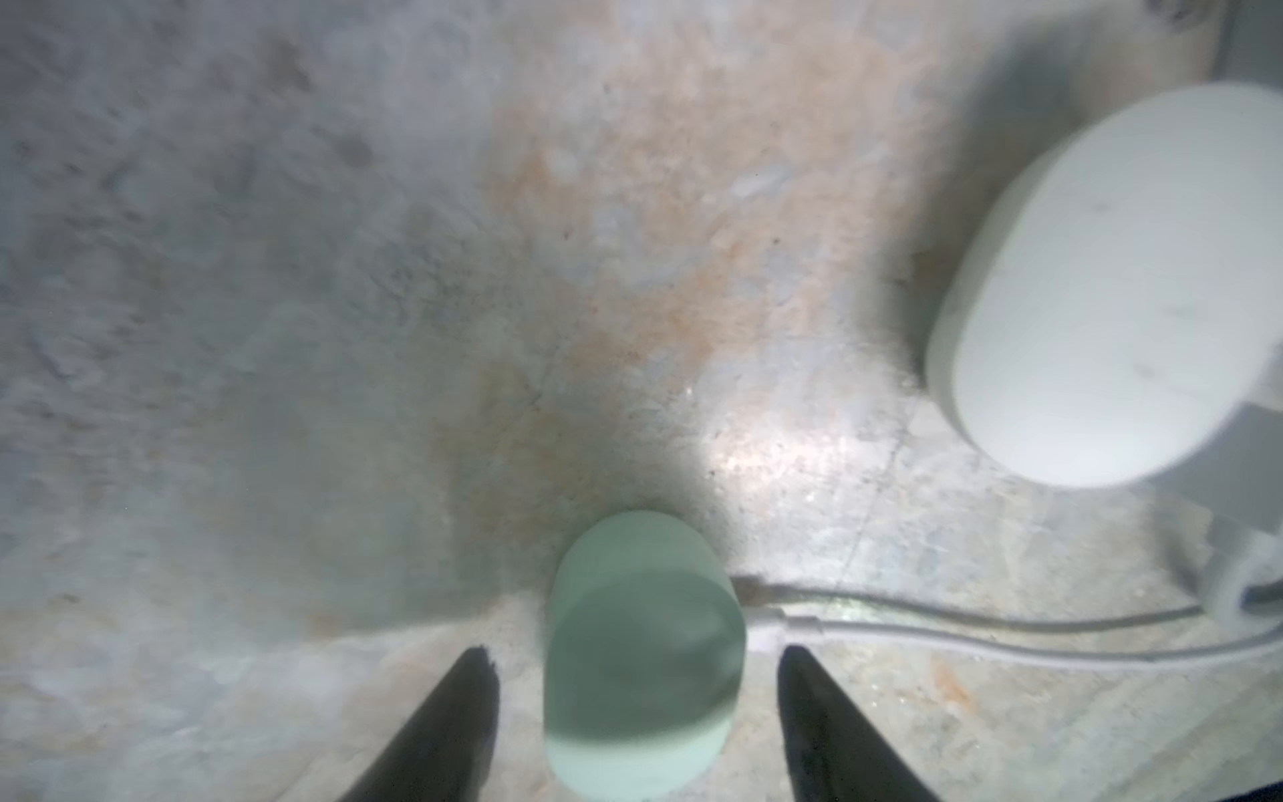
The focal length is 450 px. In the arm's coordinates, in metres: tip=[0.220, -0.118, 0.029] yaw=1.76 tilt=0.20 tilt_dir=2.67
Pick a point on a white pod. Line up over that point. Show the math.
White pod: at (1110, 292)
Going straight down, the gripper lands at: (632, 663)
Gap right in the picture ≈ 0.070 m
Gap up in the picture ≈ 0.072 m
Picture right, in the arm's axes = (cos(yaw), sin(yaw)) = (cos(1.76), sin(1.76)) = (-0.188, 0.982)
Picture up, in the arm's axes = (-sin(yaw), cos(yaw)) = (-0.982, -0.188)
Move = gap right × picture right + gap up × picture up = 0.070 × (-0.188, 0.982) + 0.072 × (-0.982, -0.188) = (-0.084, 0.055) m
Target = tip + move = (0.220, -0.118) + (-0.084, 0.055) = (0.136, -0.063) m
Length of the move = √((-0.084)² + 0.055²) = 0.100 m
Lined up before moving (within 0.02 m)? 0.100 ≥ 0.02, so no
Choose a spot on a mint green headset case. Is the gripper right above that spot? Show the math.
Mint green headset case: at (639, 589)
Going straight down, the gripper lands at: (632, 663)
Gap right in the picture ≈ 0.001 m
Gap up in the picture ≈ 0.021 m
Picture right, in the arm's axes = (cos(yaw), sin(yaw)) = (cos(1.76), sin(1.76)) = (-0.188, 0.982)
Picture up, in the arm's axes = (-sin(yaw), cos(yaw)) = (-0.982, -0.188)
Move = gap right × picture right + gap up × picture up = 0.001 × (-0.188, 0.982) + 0.021 × (-0.982, -0.188) = (-0.021, -0.003) m
Target = tip + move = (0.220, -0.118) + (-0.021, -0.003) = (0.199, -0.121) m
Length of the move = √((-0.021)² + (-0.003)²) = 0.021 m
Lined up (within 0.02 m)? 0.021 ≥ 0.02, so no
